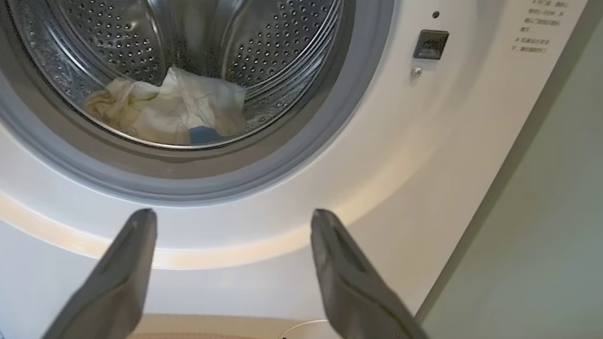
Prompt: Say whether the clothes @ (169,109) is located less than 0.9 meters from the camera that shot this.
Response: yes

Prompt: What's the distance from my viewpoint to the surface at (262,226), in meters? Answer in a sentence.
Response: From the viewpoint of this photo, the surface at (262,226) is 0.412 meters away.

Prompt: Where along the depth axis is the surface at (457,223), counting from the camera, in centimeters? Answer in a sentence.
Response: The camera sees the surface at (457,223) at a depth of 42.2 centimeters.

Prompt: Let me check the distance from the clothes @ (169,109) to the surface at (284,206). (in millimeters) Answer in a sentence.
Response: The distance separating the clothes @ (169,109) and the surface at (284,206) is roughly 224 millimeters.

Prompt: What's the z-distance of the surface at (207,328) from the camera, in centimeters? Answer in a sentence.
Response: The camera sees the surface at (207,328) at a depth of 48.4 centimeters.

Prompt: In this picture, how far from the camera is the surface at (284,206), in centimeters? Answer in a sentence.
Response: Looking through the camera, the surface at (284,206) is about 40.1 centimeters away.

